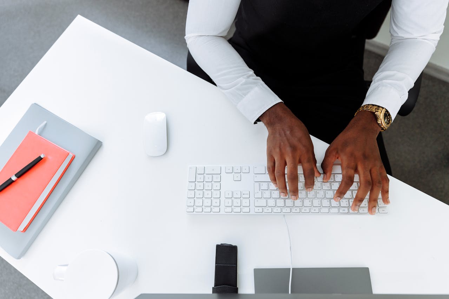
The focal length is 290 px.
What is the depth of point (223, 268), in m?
0.664
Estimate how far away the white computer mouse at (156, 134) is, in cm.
77.1
